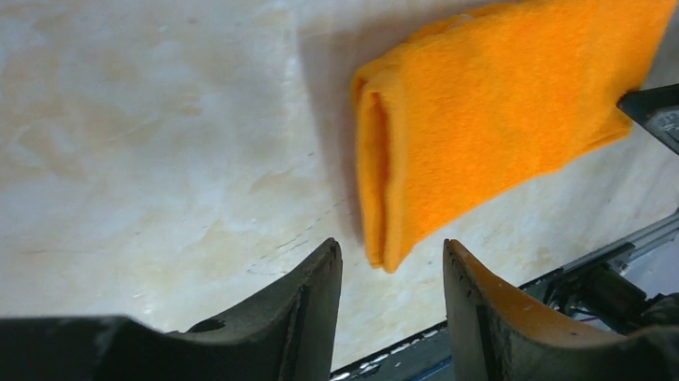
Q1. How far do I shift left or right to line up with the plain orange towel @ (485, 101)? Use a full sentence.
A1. Laterally, the plain orange towel @ (485, 101) lies away from the gripper tips by 4.8cm right.

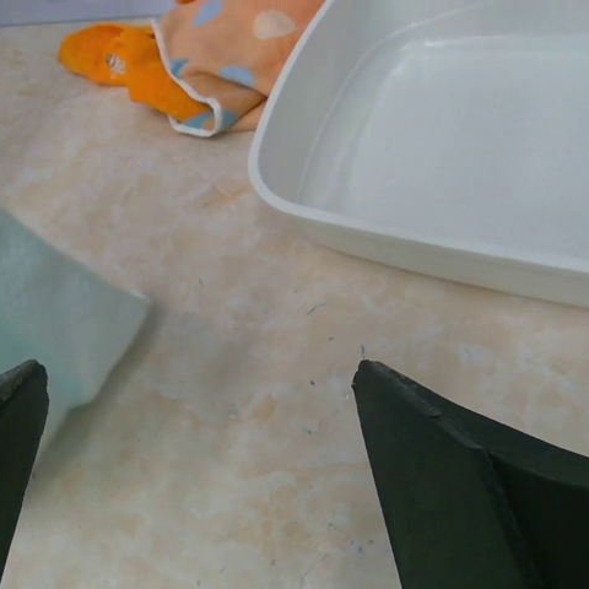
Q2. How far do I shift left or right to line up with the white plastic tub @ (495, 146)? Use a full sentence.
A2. Laterally, the white plastic tub @ (495, 146) lies away from the gripper tips by 21.7cm right.

